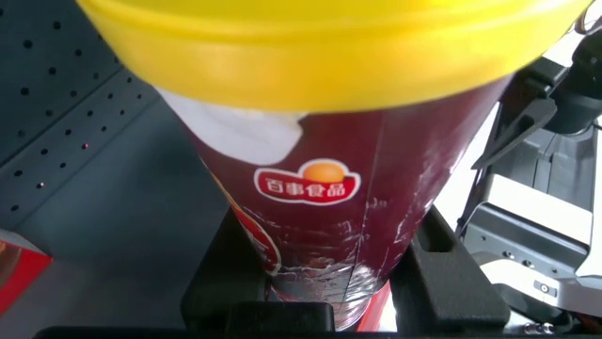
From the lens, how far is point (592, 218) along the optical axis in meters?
0.376

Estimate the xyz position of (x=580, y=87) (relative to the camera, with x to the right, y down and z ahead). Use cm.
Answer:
(35.4, -10.9, 38.4)

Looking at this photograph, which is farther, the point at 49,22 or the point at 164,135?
the point at 164,135

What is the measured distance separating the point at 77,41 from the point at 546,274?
20.99 inches

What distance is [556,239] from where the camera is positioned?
36.3 centimetres

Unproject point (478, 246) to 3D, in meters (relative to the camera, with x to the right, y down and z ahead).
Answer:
(0.226, 0.092, 0.388)

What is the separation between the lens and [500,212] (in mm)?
381

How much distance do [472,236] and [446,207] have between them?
53 mm

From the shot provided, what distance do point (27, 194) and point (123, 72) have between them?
12.8 centimetres

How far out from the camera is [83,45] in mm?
236

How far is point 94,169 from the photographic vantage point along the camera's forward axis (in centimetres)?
28.2

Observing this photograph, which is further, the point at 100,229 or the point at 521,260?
the point at 521,260

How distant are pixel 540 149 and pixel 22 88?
1.898 feet

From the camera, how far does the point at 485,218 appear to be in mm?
390

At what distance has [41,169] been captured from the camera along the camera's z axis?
248 mm

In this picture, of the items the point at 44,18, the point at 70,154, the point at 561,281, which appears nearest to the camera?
the point at 44,18

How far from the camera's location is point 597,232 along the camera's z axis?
0.376 m

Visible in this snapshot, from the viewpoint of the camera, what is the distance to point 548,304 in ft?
1.100

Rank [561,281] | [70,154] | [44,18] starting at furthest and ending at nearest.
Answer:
1. [561,281]
2. [70,154]
3. [44,18]

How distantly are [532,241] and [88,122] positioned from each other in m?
0.500

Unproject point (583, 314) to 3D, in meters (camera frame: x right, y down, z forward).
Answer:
(0.302, 0.149, 0.324)

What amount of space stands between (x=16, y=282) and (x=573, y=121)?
24.61 inches

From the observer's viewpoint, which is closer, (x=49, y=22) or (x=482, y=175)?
(x=49, y=22)
